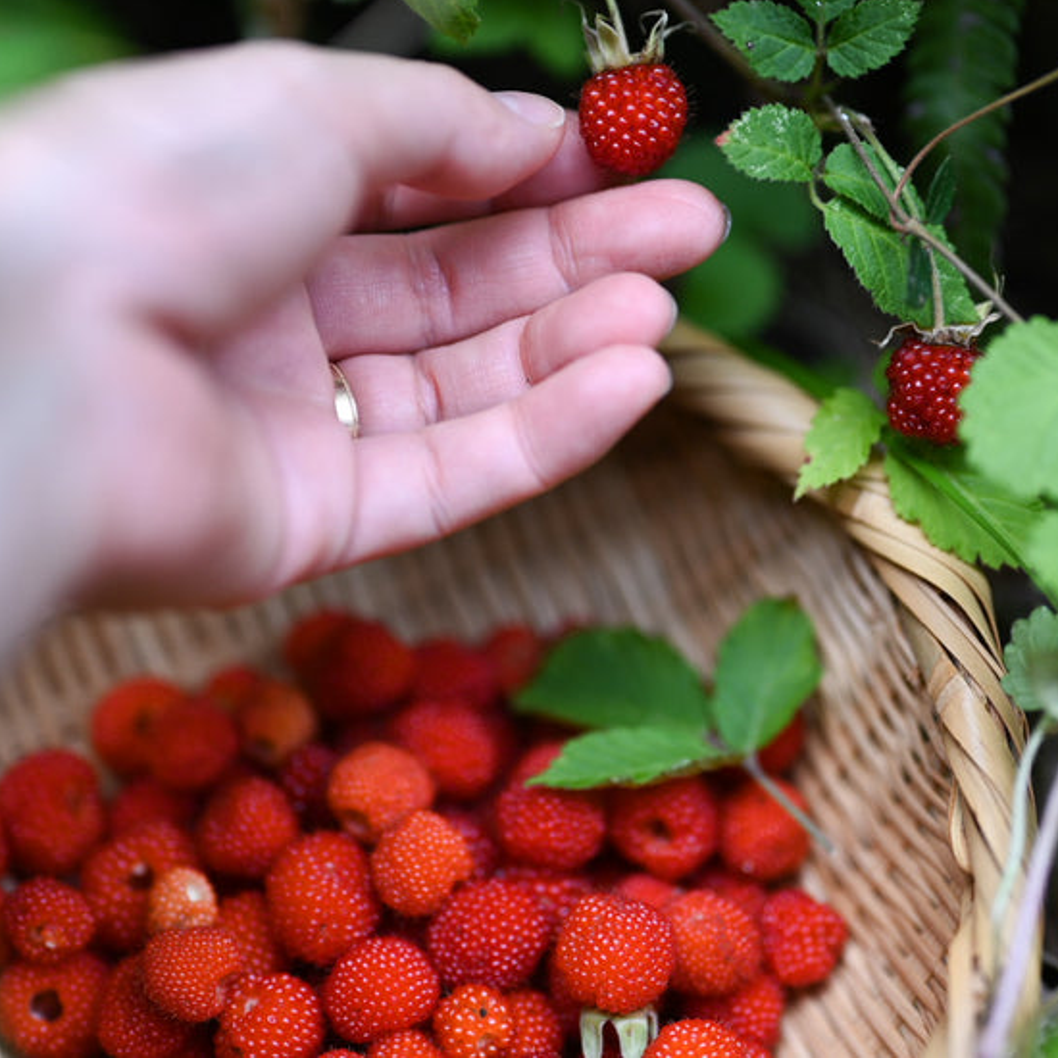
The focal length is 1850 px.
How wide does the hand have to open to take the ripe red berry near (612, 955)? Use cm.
2.0 cm

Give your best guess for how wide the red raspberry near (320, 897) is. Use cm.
2.1 cm

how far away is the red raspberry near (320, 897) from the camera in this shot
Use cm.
31.8 cm

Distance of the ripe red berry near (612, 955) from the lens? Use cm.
30.2 cm

